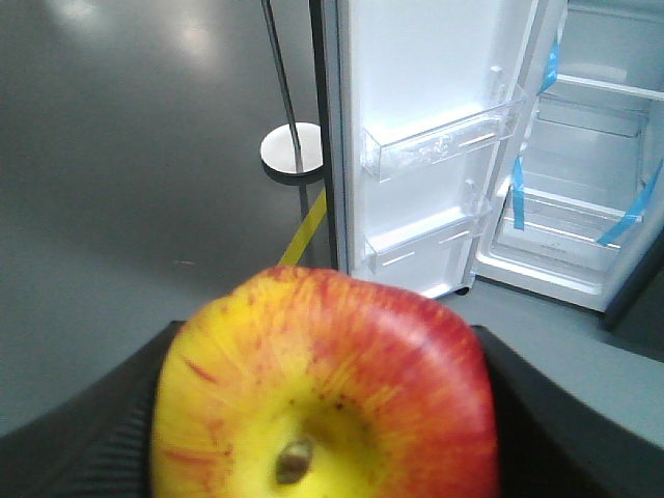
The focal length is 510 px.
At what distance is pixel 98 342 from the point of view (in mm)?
1455

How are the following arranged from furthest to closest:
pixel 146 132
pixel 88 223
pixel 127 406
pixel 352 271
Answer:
pixel 146 132 → pixel 88 223 → pixel 352 271 → pixel 127 406

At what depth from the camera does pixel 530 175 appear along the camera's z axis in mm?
1573

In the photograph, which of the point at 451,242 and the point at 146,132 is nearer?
the point at 451,242

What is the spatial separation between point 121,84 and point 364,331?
247.9cm

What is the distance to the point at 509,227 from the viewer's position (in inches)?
53.49

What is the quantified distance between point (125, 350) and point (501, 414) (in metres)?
1.49

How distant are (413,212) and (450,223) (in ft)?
0.31

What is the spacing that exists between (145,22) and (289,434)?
9.610 ft

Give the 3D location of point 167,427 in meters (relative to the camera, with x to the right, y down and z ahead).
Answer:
(-0.027, 0.033, 0.087)

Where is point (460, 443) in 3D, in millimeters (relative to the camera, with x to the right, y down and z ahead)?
(22, 35, 86)

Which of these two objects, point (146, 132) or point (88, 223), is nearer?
point (88, 223)

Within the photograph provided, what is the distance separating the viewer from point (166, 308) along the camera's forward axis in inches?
59.61

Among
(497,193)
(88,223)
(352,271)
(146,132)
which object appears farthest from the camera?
(146,132)

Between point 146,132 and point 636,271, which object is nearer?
point 636,271

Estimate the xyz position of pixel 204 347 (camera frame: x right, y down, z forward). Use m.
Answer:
(-0.022, 0.020, 0.090)

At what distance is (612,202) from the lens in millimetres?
1404

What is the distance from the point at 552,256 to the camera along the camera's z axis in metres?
1.38

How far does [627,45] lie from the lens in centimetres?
131.3

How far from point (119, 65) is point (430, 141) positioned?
203.3 cm

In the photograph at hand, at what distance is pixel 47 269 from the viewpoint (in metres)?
1.64

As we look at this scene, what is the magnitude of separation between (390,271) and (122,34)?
2.10 metres

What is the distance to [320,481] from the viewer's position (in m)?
0.09
